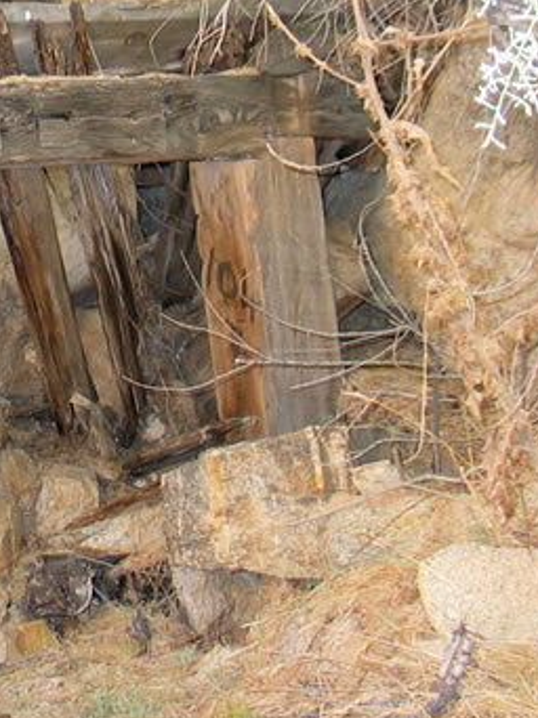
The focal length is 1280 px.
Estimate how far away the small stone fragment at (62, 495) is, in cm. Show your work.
Opposite edges: (58, 463), (58, 534)
True span: about 31.5 cm
Span in pixels = 534 - 463 = 71 px
Depth = focal length * true span / span in pixels = 1280 * 31.5 / 71 = 567.9 cm
